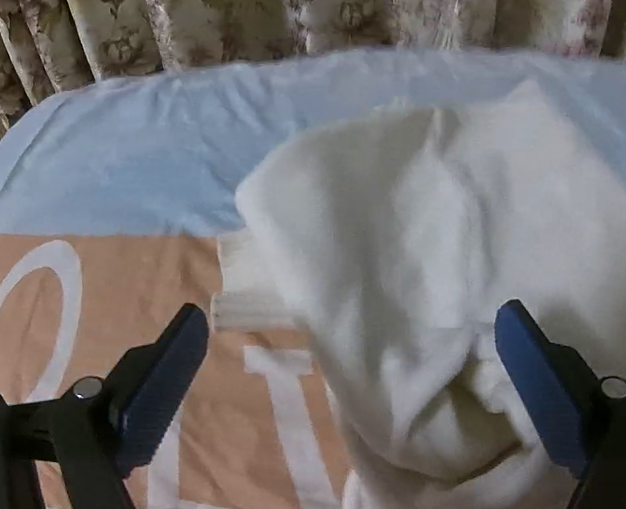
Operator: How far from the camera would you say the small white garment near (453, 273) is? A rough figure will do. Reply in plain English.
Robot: The camera is 16 cm from the small white garment near (453, 273).
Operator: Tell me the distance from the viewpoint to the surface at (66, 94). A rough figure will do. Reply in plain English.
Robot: Its depth is about 40 cm.
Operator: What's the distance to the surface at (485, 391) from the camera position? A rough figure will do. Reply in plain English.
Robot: 14 cm or so.
